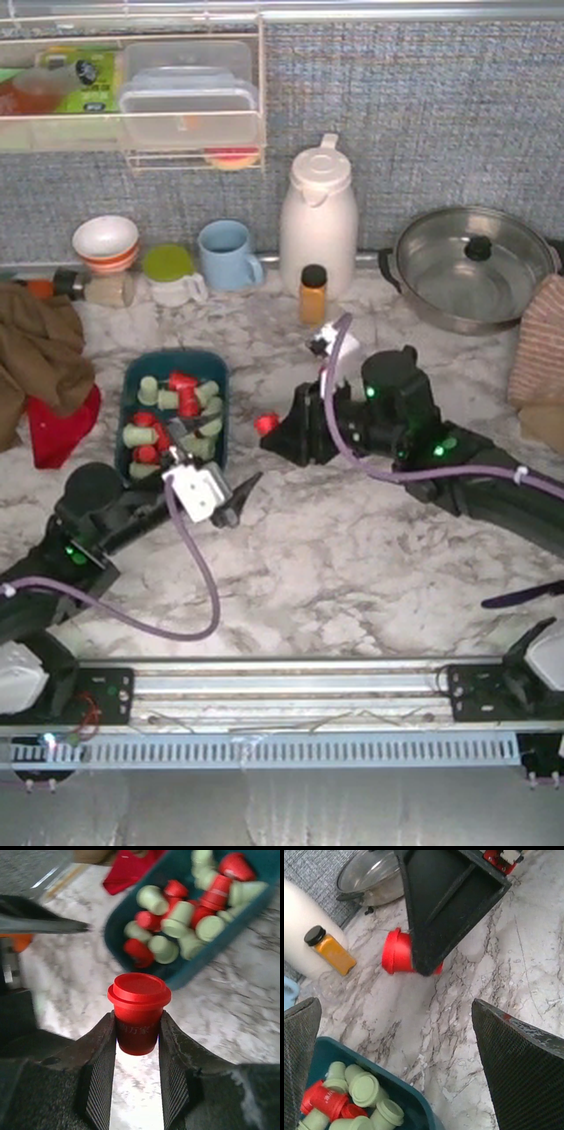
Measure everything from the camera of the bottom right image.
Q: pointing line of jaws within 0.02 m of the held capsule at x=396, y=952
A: Yes
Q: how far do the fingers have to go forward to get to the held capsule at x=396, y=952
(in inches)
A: Something like 2 in.
